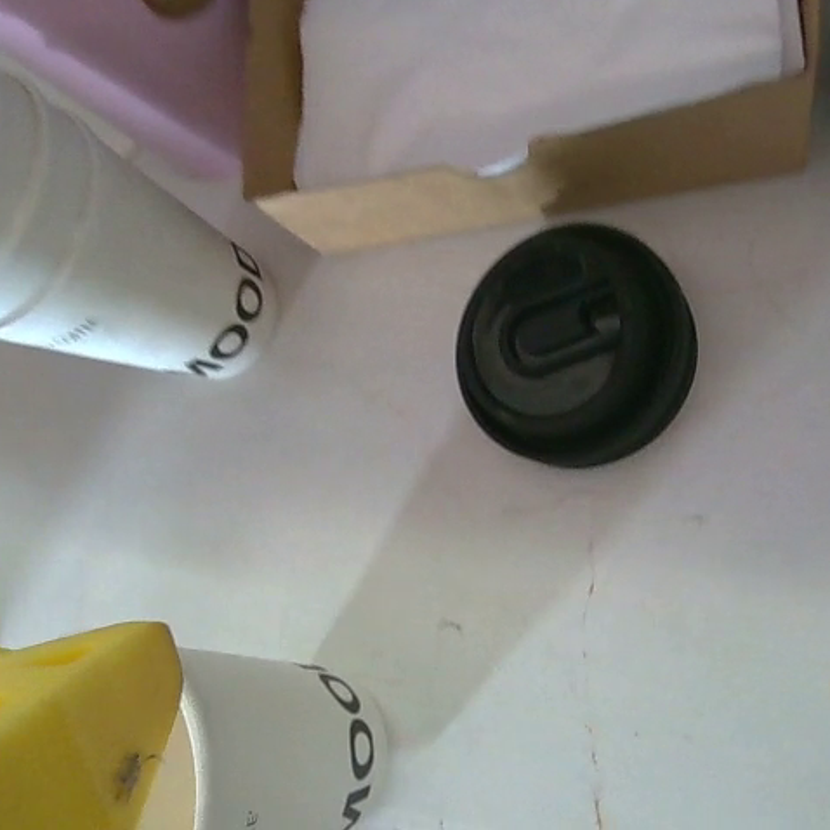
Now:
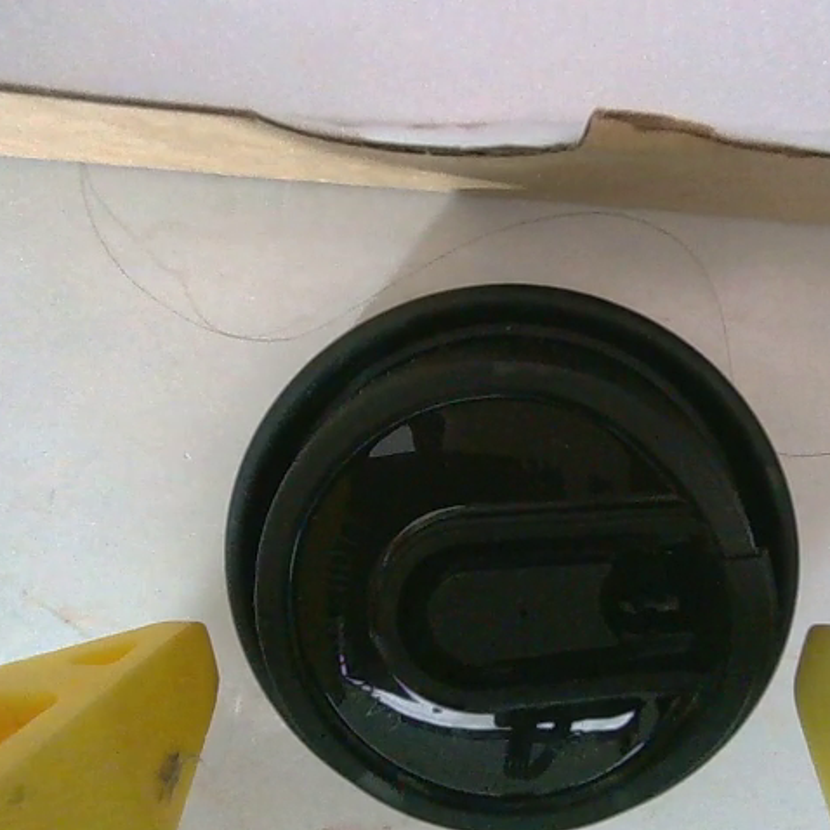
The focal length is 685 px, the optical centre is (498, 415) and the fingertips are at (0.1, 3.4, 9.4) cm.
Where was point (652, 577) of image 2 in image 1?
[596, 303]
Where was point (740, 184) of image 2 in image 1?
[621, 162]
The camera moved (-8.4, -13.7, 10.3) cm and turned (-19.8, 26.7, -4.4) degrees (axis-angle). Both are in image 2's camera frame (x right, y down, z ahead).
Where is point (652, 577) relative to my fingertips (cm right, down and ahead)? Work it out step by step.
Same point in image 1: (596, 303)
Lens distortion: small
Corrected for the turn = (596, 303) rotated by (19.8, -26.7, 4.4) degrees = (277, 14)
Shift in y = 14 - 577 = -563 px
Pixels from centre = 14 - 415 = -401 px
Depth = (focal length * move down - pixels from centre * move ahead) / shift = (685 * (-13.7) - (-401) * 10.3) / (-563) = (-9384.5 - (-4130.3)) / (-563) = -5254.2 / (-563) = 9.3 cm
Right of the camera = (x - centre x) * depth / focal length = (652 - 498) * 9.3 / 685 = 2.1 cm
Down from the camera = (y - centre y) * depth / focal length = (577 - 415) * 9.3 / 685 = 2.2 cm
Offset = (right, down, depth) - fingertips = (2.1, 2.2, 9.3) - (0.1, 3.4, 9.4) = (2.0, -1.2, -0.1) cm
If I closed now, would that point be between the fingertips? maybe
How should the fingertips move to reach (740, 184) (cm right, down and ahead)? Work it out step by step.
Same point in image 1: (621, 162)
Lens distortion: small
Corrected for the turn = (621, 162) rotated by (19.8, -26.7, 4.4) degrees = (318, -174)
Shift in x = 318 - 740 = -422 px
Pixels from centre = 318 - 498 = -180 px
Depth = (focal length * move right - pixels from centre * move ahead) / shift = (685 * (-8.4) - (-180) * 10.3) / (-422) = (-5754 - (-1854)) / (-422) = -3900 / (-422) = 9.2 cm
Right of the camera = (x - centre x) * depth / focal length = (740 - 498) * 9.2 / 685 = 3.3 cm
Down from the camera = (y - centre y) * depth / focal length = (184 - 415) * 9.2 / 685 = -3.1 cm
Offset = (right, down, depth) - fingertips = (3.3, -3.1, 9.2) - (0.1, 3.4, 9.4) = (3.2, -6.5, -0.2) cm
If I closed now, would that point be between the fingertips? no
